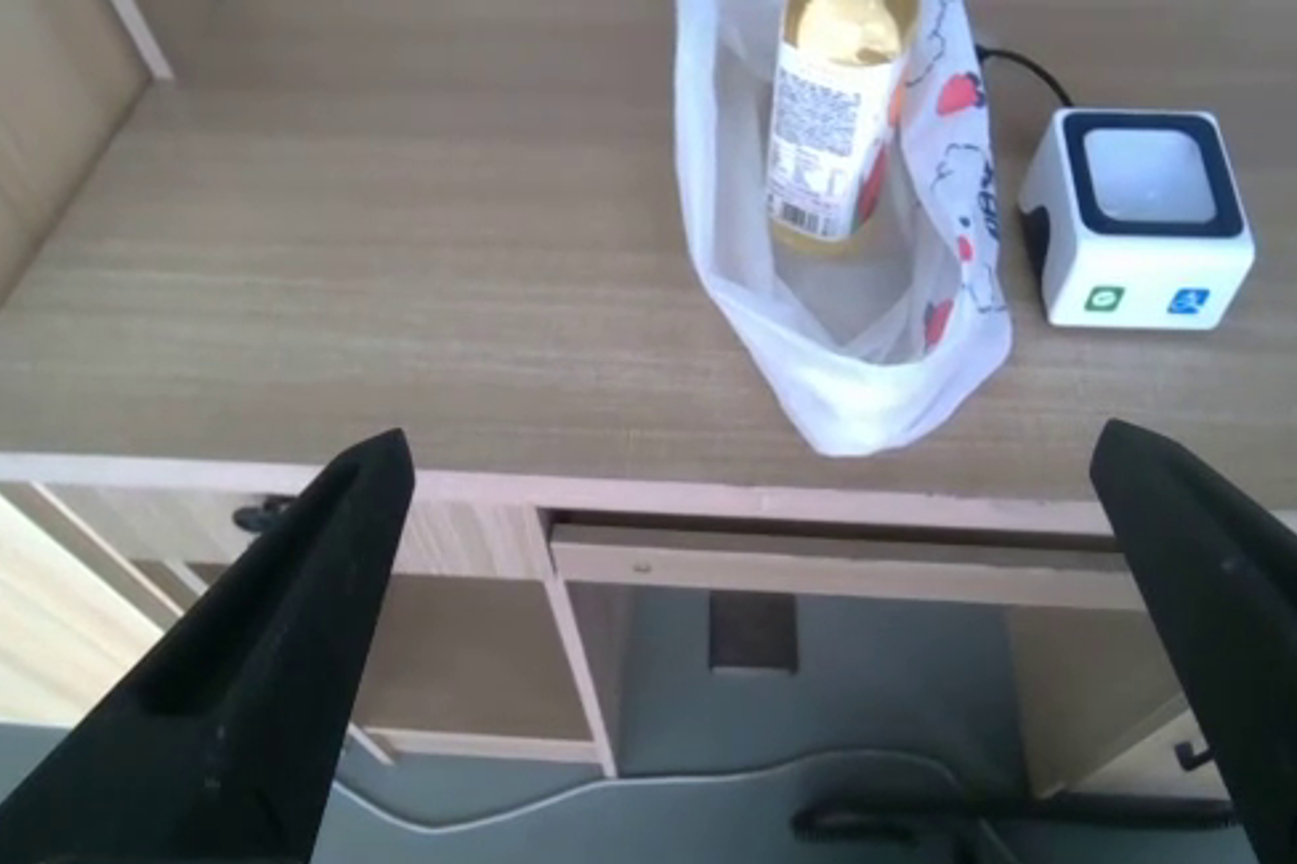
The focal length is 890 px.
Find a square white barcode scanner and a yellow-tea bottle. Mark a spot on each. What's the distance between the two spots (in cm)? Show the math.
Square white barcode scanner: pixel (1146, 214), depth ~ 47.6 cm
Yellow-tea bottle: pixel (827, 107), depth ~ 45.8 cm
Gap in the image plane ~ 18.3 cm
Depth gap = 47.6 - 45.8 = 1.8 cm
Distance = sqrt(gap in the image plane**2 + depth gap**2) = sqrt(18.3**2 + 1.8**2) = 18.4 cm
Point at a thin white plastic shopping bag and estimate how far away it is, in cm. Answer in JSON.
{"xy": [881, 373], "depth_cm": 37.9}
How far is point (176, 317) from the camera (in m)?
0.515
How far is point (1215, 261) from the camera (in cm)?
46.8
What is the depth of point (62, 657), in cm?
83.7
